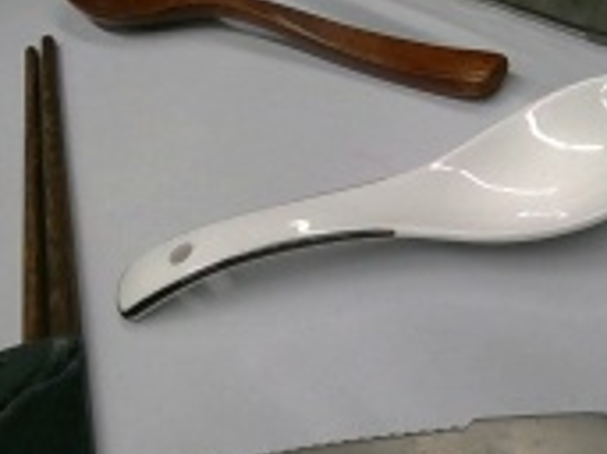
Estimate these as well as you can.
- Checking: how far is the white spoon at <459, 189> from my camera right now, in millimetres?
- 175 millimetres
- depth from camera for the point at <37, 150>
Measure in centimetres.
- 24.2 centimetres
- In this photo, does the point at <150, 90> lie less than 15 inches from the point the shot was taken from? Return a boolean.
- true
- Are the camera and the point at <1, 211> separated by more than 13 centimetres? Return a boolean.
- true
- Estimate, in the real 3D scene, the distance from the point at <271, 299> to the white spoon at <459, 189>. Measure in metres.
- 0.050 metres
